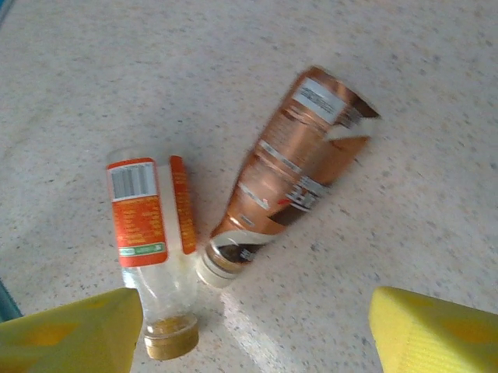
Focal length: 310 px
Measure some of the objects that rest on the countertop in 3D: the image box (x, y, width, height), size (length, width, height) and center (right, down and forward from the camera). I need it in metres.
brown plastic bottle: [197, 66, 183, 222], [0.157, 0.051, 0.064], [0.017, 0.008, 0.207] m

